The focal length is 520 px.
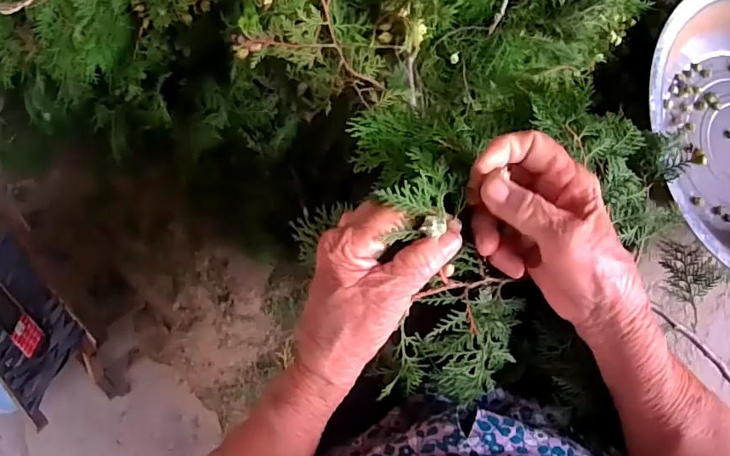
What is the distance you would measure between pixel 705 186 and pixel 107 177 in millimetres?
1041

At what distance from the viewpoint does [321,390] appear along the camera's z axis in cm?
30.5

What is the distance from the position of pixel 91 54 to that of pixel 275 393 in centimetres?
61.5

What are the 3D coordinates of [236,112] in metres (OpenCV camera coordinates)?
(-0.185, -0.164, 0.722)

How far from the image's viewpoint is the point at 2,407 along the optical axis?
2.871 feet

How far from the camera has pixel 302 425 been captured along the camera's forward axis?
30.7 cm

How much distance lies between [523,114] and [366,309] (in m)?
0.205

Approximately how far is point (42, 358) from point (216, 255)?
346 millimetres

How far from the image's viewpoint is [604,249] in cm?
27.1

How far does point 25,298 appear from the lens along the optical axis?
2.168 feet

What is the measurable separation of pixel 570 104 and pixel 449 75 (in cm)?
31.5

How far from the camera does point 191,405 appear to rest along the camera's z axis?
2.852ft

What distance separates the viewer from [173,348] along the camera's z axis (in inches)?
34.39

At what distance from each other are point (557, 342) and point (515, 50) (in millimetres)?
409

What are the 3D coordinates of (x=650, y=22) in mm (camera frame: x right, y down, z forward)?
(419, -298, 641)

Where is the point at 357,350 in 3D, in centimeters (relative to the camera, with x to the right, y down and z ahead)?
(-0.5, 7.2, 30.1)

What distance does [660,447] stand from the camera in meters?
0.275

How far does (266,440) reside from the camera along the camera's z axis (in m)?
0.306
